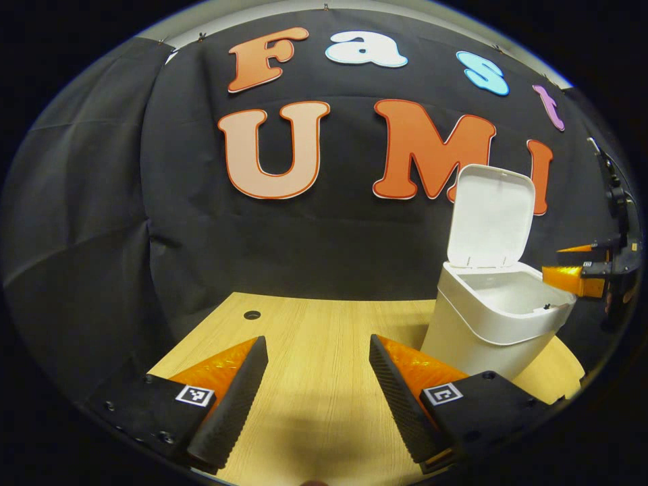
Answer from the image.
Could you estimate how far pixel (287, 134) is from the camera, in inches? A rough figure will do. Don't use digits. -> eighteen inches
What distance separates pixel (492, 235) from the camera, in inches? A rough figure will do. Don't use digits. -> twelve inches
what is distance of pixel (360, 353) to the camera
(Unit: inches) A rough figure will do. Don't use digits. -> eighteen inches
